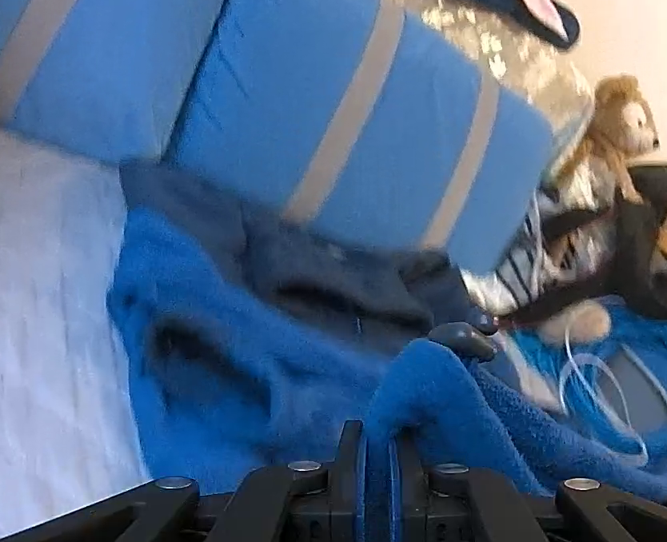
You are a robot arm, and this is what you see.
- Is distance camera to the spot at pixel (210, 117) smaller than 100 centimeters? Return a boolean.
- true
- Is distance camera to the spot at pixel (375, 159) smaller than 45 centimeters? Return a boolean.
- false
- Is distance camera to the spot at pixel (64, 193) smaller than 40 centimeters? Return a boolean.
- false
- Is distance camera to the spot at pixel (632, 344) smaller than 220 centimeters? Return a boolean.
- true
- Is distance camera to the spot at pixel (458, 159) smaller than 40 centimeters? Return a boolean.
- false
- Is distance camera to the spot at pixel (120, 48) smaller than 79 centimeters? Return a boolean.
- true
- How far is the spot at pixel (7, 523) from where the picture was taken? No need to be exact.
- approx. 23 centimeters
